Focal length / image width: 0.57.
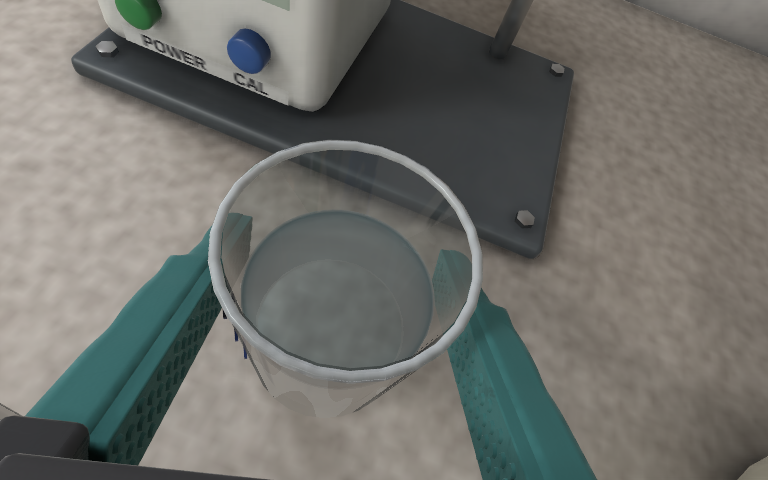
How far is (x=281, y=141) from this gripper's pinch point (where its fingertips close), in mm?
89

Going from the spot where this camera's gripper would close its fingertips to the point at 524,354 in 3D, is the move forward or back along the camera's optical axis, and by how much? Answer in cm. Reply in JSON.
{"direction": "back", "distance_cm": 5.4}

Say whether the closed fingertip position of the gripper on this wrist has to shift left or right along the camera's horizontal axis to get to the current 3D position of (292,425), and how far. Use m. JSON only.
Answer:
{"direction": "left", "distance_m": 0.021}

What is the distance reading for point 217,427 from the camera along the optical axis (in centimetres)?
16.7

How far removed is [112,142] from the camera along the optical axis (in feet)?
0.726

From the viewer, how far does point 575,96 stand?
312 mm

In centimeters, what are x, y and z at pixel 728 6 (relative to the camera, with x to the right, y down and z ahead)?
(28.8, -19.5, 37.7)

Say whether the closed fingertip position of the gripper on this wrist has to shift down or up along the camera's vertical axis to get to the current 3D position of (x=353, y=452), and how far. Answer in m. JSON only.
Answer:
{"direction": "down", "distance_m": 0.076}

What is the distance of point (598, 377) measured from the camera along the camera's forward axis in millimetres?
207

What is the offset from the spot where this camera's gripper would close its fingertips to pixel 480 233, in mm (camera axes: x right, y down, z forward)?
(63, -8, 60)

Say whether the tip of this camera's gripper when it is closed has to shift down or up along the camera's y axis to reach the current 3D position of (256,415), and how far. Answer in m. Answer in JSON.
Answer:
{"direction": "down", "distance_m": 0.062}

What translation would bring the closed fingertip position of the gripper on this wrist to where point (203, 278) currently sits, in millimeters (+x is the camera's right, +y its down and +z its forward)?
(-32, 5, -51)

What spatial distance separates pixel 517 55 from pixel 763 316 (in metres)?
0.210

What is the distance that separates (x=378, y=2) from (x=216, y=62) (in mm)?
97

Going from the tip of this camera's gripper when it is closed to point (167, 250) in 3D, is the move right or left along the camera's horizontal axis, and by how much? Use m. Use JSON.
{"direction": "left", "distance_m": 0.081}

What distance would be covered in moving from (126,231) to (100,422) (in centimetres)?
14.8

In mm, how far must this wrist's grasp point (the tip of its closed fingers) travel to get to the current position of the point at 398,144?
94

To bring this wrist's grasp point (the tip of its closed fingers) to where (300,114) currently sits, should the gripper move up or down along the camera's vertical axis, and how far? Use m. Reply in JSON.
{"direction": "up", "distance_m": 0.071}

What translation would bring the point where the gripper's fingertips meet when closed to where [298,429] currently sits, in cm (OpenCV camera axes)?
(-1.8, 6.7, 0.4)

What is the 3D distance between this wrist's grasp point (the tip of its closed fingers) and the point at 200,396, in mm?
78
